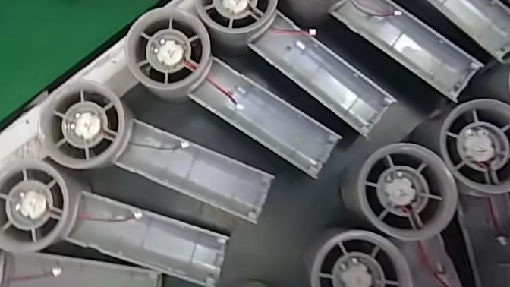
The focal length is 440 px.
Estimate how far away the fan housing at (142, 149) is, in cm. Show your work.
Opposite edges: (41, 112), (272, 181)
Real span ≈ 17.2 cm
Span in pixels = √((272 − 41)² + (181 − 112)²) = 241 px
Depth = focal length × real span / span in pixels = 440 × 17.2 / 241 = 31.4 cm
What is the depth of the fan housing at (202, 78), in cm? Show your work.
Opposite edges: (134, 22), (318, 174)
Real span ≈ 16.9 cm
Span in pixels = √((318 − 134)² + (174 − 22)²) = 239 px
Depth = focal length × real span / span in pixels = 440 × 16.9 / 239 = 31.1 cm
